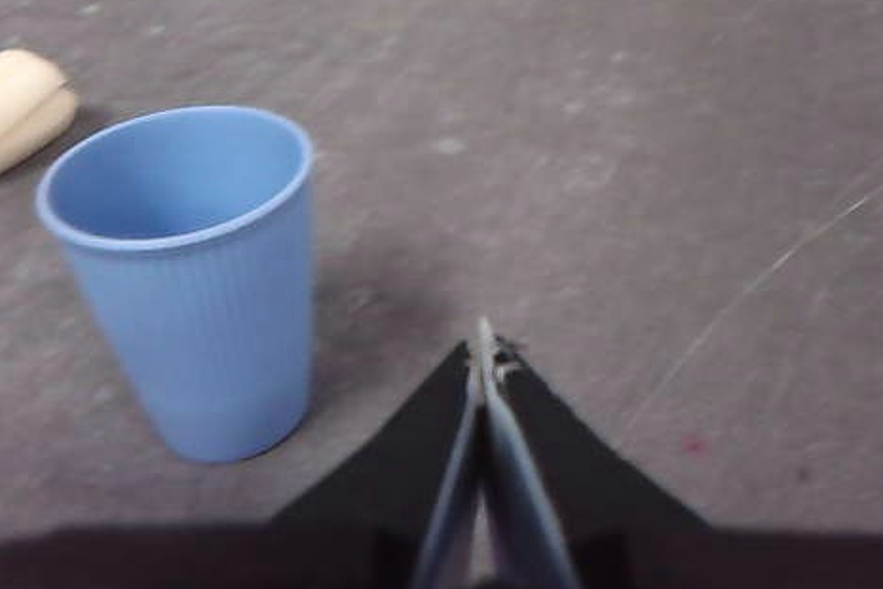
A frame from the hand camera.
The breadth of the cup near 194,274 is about 0.072 meters.
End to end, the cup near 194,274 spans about 0.122 meters.
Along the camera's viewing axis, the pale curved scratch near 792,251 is 0.404 meters out.
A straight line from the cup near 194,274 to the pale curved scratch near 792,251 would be 0.275 meters long.
